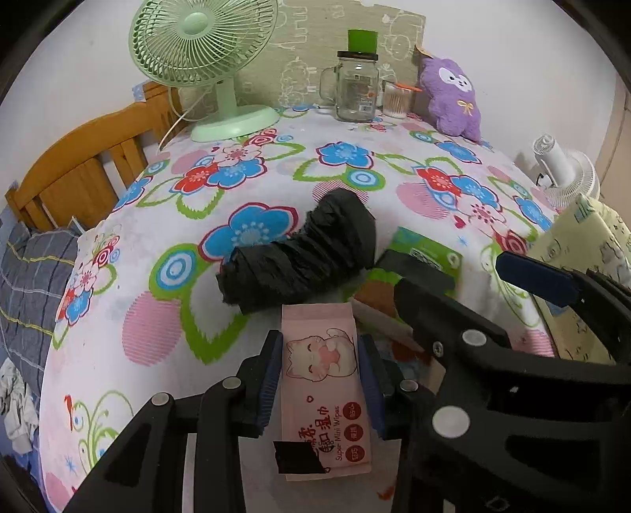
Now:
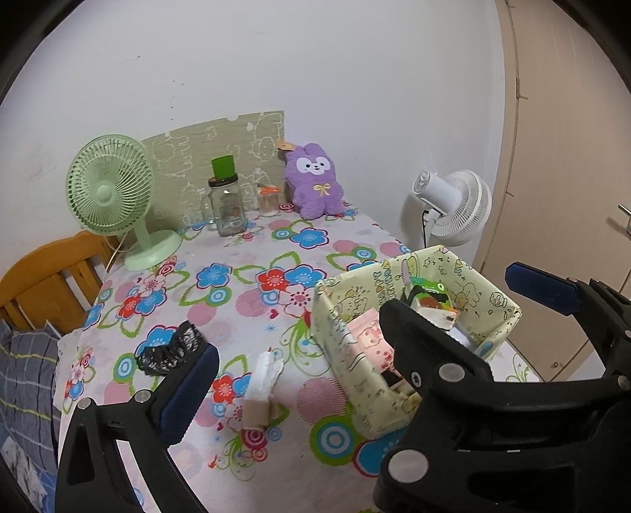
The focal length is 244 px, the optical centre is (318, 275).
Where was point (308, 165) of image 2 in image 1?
[451, 77]
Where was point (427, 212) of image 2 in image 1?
[542, 176]
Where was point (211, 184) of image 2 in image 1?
[343, 54]
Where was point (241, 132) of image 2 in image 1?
[375, 22]
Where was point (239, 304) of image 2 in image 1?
[403, 196]
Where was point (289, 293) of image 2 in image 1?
[467, 203]
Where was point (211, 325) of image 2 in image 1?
hidden
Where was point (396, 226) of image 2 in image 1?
hidden
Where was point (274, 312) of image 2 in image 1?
[459, 220]
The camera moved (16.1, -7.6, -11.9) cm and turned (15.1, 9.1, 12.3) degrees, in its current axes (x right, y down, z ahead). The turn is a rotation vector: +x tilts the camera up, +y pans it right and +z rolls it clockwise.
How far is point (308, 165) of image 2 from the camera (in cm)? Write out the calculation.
In image 1: (451, 77)
Lens distortion: too large to triangulate
Estimated depth ≈ 58.3 cm
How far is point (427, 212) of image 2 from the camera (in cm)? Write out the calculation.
In image 1: (542, 176)
Lens distortion: too large to triangulate
Estimated depth ≈ 74.7 cm
